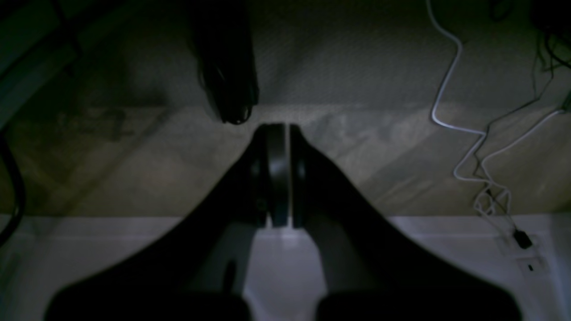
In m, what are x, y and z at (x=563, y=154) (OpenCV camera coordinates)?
(0.907, -0.022, 0.782)

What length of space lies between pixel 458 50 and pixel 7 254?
1659 mm

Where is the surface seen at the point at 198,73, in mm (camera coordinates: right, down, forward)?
(-210, -208, 583)

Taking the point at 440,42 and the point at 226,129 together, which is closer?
the point at 440,42

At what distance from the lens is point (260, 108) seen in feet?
2.118

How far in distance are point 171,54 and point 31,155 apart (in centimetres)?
61.6

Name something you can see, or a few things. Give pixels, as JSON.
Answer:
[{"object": "white cable", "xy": [451, 67]}]

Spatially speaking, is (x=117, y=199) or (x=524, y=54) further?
(x=117, y=199)

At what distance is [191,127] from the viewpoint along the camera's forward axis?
693mm

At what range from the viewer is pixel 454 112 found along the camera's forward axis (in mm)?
661

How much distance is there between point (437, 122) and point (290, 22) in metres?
0.492

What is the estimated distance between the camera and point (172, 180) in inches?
33.26

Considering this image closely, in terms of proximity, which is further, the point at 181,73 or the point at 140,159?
the point at 140,159

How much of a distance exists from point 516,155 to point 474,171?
124mm

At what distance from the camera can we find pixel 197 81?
1.956 feet

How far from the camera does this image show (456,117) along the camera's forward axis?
2.216 feet

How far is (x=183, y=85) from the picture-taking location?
0.602 metres

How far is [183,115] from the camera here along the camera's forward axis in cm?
66.3
